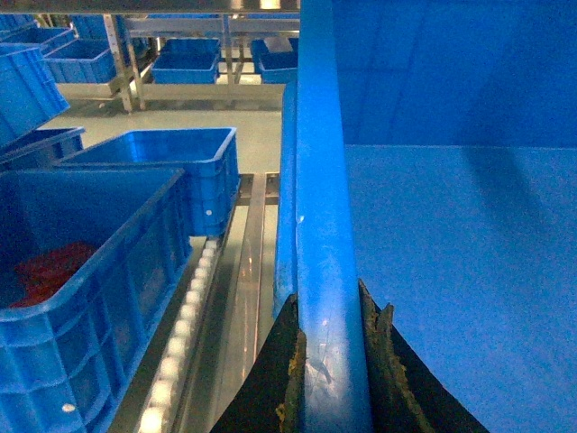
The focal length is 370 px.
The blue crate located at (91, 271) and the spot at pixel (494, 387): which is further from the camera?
the blue crate located at (91, 271)
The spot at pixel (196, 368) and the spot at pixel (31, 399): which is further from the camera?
the spot at pixel (196, 368)
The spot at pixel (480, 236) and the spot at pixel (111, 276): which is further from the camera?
the spot at pixel (111, 276)
